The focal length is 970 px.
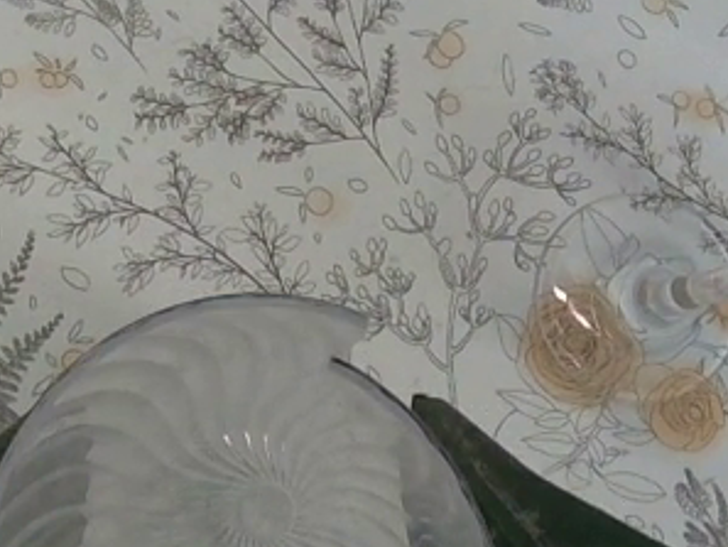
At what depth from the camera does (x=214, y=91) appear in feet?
1.027

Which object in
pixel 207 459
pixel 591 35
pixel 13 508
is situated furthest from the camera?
pixel 591 35

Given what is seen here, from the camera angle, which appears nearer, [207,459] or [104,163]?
[207,459]

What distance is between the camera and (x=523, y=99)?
13.02 inches

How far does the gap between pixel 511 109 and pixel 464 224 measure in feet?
0.139

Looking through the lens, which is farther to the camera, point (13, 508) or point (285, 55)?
point (285, 55)

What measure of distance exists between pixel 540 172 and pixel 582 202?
17 mm

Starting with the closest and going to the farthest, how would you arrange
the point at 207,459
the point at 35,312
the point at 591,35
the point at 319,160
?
the point at 207,459 → the point at 35,312 → the point at 319,160 → the point at 591,35

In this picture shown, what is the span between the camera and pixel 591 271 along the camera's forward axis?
328mm

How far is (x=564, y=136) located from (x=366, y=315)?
9.0 centimetres

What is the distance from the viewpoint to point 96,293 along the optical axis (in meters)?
0.299

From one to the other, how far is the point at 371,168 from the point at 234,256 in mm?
54

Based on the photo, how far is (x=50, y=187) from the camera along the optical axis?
0.984 feet

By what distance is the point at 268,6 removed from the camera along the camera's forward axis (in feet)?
1.048

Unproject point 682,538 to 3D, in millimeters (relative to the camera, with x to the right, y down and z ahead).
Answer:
(102, 86, 322)

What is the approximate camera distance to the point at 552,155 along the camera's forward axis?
330mm

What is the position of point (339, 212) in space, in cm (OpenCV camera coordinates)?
(-0.9, -2.0, 31.5)

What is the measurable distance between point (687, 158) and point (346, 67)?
0.390 ft

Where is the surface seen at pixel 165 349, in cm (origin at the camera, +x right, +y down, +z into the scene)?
(-2.8, 1.1, 13.1)

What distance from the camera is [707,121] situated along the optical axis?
341mm

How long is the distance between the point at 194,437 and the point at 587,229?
22.2 centimetres

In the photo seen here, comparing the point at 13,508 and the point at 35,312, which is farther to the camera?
the point at 35,312

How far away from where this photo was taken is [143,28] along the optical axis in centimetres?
31.1
